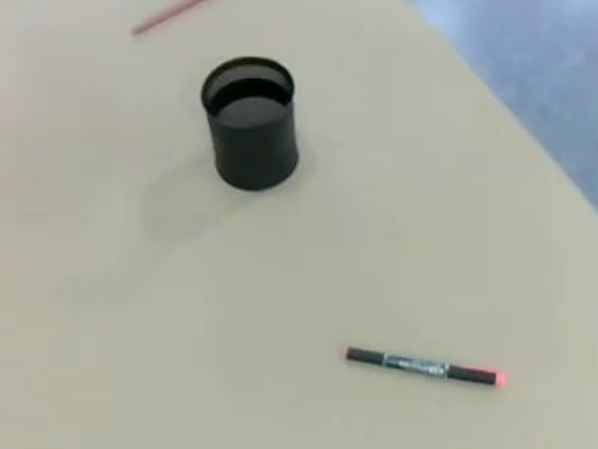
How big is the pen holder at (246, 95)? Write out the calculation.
True span ≈ 12.2 cm
Edges: (245, 57), (253, 188)
Span in pixels = √((253 - 245)² + (188 - 57)²) = 131 px
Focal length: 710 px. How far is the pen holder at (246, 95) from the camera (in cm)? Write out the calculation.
Distance from the camera = focal length · true span / span in pixels = 710 · 12.2 / 131 = 66.1 cm
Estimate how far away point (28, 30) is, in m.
0.779
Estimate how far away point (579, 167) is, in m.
1.763
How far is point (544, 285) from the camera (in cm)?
61.7
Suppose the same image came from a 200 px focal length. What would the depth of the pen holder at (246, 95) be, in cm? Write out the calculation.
Distance from the camera = focal length · true span / span in pixels = 200 · 12.2 / 131 = 18.6 cm
